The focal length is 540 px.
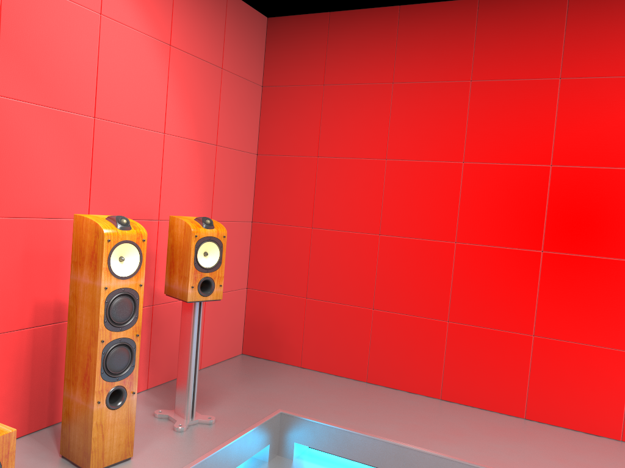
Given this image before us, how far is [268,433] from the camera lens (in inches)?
115

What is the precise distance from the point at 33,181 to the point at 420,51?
7.83ft

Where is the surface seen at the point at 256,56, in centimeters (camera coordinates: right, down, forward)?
(-40, -127, 386)

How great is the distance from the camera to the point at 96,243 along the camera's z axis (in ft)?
7.09

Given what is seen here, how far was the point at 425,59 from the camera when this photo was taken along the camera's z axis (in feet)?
11.3

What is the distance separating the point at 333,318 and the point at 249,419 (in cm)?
107

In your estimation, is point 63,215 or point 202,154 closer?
point 63,215

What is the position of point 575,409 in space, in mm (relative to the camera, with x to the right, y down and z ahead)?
(1499, 1002, 3081)

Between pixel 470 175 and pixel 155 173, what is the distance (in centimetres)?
188

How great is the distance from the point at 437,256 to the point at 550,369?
3.00 ft

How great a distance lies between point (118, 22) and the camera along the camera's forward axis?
273 centimetres

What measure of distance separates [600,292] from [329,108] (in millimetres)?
2037

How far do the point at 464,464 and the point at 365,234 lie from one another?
1567mm

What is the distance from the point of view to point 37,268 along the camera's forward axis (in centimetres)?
245

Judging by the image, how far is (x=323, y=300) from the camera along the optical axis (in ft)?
12.4

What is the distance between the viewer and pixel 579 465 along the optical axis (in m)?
2.64

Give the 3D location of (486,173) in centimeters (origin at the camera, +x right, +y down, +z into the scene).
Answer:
(106, -36, 328)

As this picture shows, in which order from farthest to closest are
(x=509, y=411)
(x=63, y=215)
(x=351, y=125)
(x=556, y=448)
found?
(x=351, y=125), (x=509, y=411), (x=556, y=448), (x=63, y=215)

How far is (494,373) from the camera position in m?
3.28

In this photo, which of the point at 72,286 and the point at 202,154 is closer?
the point at 72,286

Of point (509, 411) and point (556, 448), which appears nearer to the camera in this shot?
point (556, 448)

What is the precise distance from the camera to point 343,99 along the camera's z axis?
3692 millimetres

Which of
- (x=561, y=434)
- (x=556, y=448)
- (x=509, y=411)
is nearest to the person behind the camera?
(x=556, y=448)
